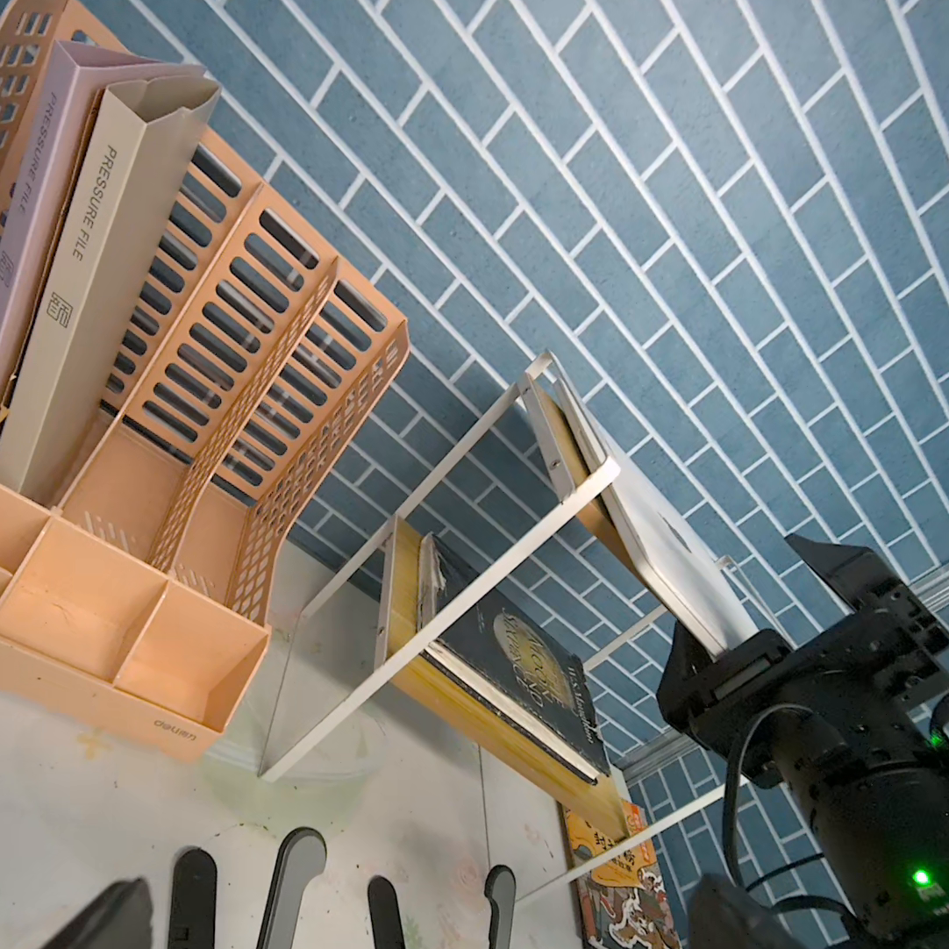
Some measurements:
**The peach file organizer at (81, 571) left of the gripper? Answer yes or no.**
yes

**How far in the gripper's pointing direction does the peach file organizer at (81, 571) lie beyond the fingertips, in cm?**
28.7 cm

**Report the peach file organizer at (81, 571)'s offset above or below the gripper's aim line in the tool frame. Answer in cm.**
10.4 cm down

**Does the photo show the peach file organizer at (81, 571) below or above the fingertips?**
above

